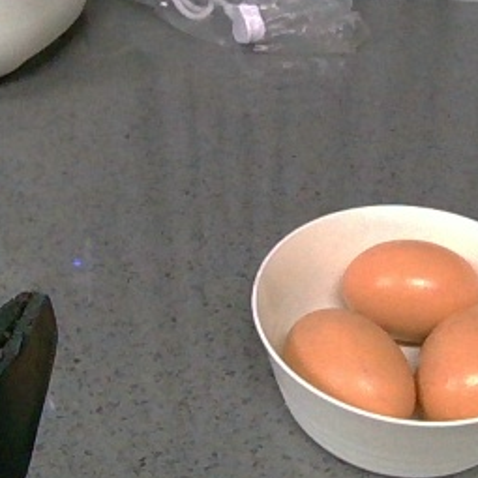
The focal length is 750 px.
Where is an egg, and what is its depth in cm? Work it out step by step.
Pixel: (334, 349)
Endpoints: (291, 328), (415, 390)
Apparent span = sqrt((415 - 291)^2 + (390 - 328)^2) = 139 px
True span: about 5.0 cm
Distance = focal length * true span / apparent span = 750 * 5.0 / 139 = 27.0 cm
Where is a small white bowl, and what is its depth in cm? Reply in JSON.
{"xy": [302, 270], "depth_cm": 31.1}
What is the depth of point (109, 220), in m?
0.400
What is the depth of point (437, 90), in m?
0.544
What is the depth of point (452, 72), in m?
0.571
